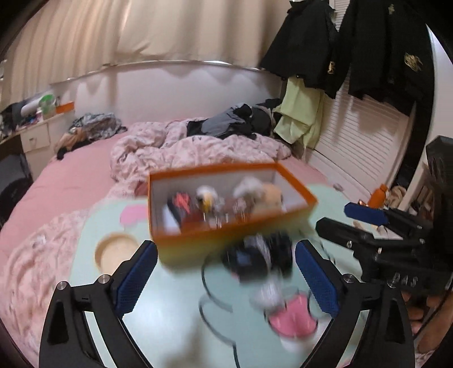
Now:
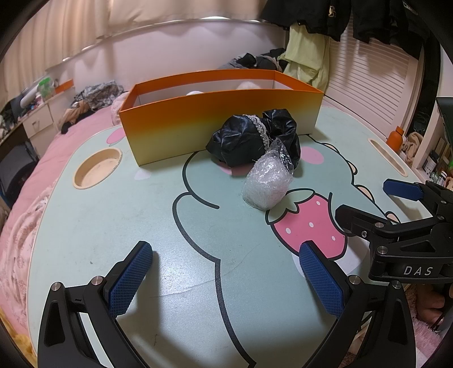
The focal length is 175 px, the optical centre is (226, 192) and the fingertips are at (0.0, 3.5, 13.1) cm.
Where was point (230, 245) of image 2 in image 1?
[242, 333]
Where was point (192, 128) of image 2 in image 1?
[209, 242]
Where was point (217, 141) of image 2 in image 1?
[231, 261]
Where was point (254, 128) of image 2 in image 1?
[261, 258]
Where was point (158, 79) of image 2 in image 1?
[171, 171]
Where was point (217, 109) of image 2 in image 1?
[231, 231]
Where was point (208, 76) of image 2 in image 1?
[217, 169]
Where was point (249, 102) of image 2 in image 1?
[257, 225]
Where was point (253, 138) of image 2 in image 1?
[259, 261]
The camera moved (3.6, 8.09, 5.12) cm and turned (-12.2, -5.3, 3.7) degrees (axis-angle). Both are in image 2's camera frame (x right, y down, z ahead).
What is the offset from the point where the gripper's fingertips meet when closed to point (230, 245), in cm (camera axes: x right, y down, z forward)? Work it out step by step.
Same point in image 1: (242, 333)
Lens distortion: too large to triangulate
Depth by eye ≈ 11.4 cm
Right of the camera = (x − centre x) × depth ÷ focal length = (230 − 226) × 11.4 ÷ 175 = 0.3 cm
Down from the camera = (y − centre y) × depth ÷ focal length = (245 − 192) × 11.4 ÷ 175 = 3.5 cm
Offset = (right, down, depth) − fingertips = (0.3, 3.5, 11.4) − (0.0, 3.5, 13.1) = (0.3, 0.0, -1.7) cm
Would the fingertips close on that exact spot? yes
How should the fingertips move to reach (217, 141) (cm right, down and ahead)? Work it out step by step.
Same point in image 1: (231, 261)
Lens distortion: too large to triangulate
Depth by eye ≈ 14.9 cm
Right of the camera ≈ -0.8 cm
Down from the camera ≈ -4.5 cm
Offset = (right, down, depth) − fingertips = (-0.8, -4.5, 14.9) − (0.0, 3.5, 13.1) = (-0.8, -8.0, 1.8) cm
Would the fingertips close on that exact spot? no
